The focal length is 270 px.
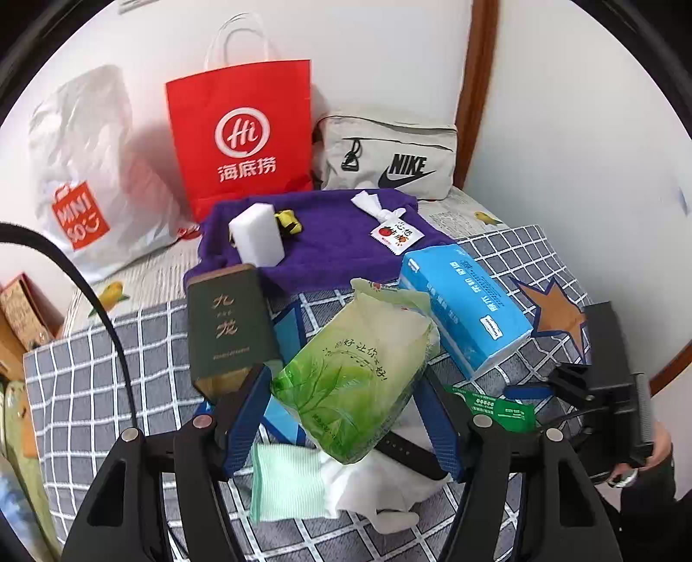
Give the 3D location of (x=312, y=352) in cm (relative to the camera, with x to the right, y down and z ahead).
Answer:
(-1.2, 2.2, 11.0)

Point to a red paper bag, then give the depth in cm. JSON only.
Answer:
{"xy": [242, 129], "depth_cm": 33.0}

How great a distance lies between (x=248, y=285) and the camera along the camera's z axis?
0.809ft

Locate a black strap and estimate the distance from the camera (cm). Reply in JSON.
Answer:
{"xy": [411, 452], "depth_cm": 18.2}

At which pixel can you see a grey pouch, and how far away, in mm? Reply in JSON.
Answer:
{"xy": [389, 157], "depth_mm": 446}

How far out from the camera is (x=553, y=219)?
0.488 meters

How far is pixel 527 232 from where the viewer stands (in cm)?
44.4

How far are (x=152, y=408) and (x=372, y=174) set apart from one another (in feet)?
1.622

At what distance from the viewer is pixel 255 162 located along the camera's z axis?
0.380 meters

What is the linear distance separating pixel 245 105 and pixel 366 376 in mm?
412

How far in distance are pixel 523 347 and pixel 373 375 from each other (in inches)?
11.11

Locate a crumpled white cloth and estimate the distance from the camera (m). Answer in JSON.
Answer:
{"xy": [376, 488], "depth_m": 0.161}

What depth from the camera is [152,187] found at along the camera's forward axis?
311 mm

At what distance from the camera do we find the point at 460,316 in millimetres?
246

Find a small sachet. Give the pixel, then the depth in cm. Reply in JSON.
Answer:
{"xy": [396, 233], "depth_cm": 39.7}

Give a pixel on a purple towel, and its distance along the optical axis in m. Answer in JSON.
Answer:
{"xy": [337, 241], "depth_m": 0.392}

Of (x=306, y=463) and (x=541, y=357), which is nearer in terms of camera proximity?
(x=306, y=463)

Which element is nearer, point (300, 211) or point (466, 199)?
point (300, 211)

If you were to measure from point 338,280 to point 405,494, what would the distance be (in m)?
0.242

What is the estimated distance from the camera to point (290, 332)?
0.936 ft

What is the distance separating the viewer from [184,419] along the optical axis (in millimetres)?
203

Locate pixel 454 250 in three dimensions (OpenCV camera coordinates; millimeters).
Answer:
(143, -64, 312)

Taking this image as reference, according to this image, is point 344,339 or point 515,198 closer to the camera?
point 344,339
